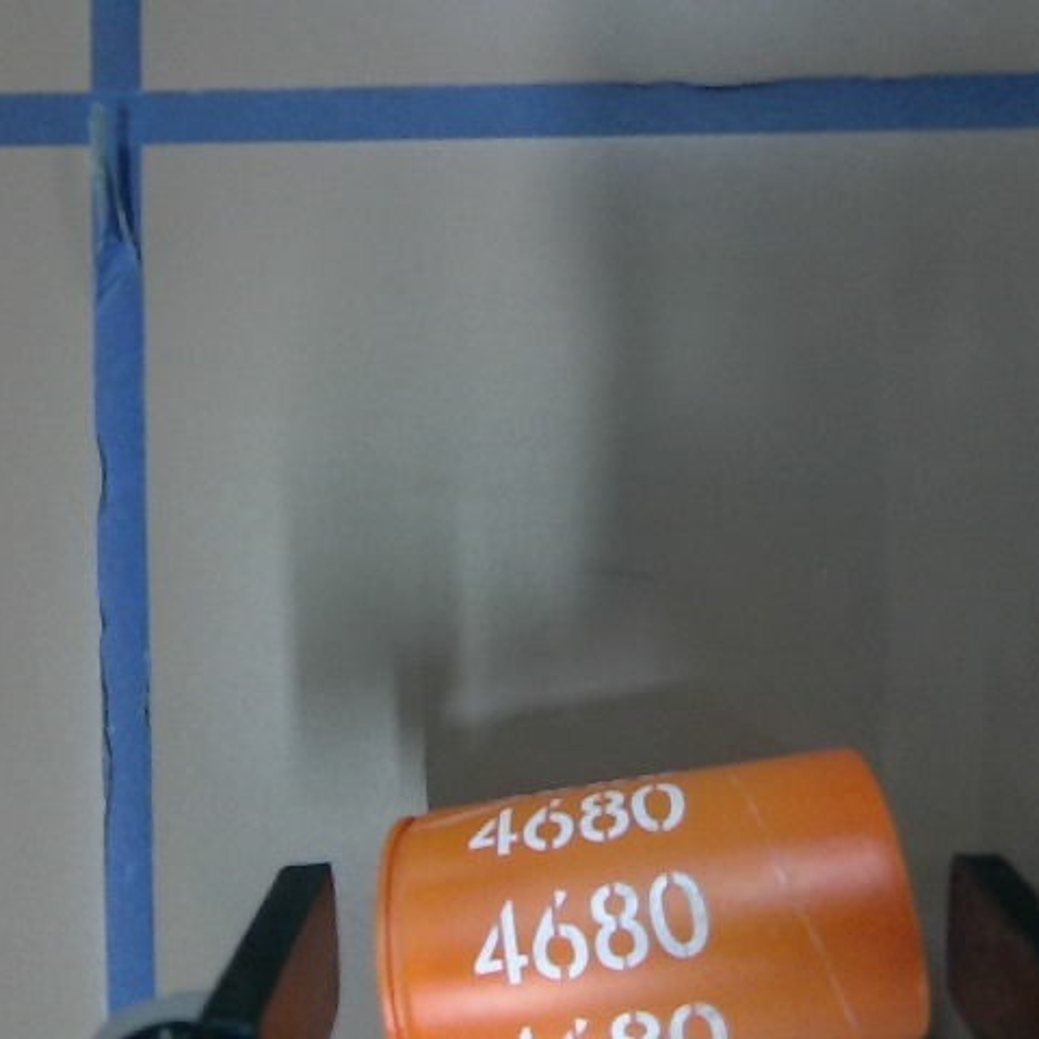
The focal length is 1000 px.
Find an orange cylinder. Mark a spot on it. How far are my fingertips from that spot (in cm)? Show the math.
Where the fingertips would meet: pixel (633, 883), depth ≈ 16.0 cm
Orange cylinder: pixel (711, 903), depth ≈ 14.7 cm
Forward = object depth - fingertip depth = 14.7 - 16.0 = -1.3 cm
Right of the fingertips ≈ 1.0 cm
Down from the fingertips ≈ -0.2 cm
Distance = √(forward² + right² + down²) = √((-1.3)² + 1.0² + (-0.2)²) = 1.7 cm
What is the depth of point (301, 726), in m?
0.194
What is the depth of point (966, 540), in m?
0.185
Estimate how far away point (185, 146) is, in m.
0.190
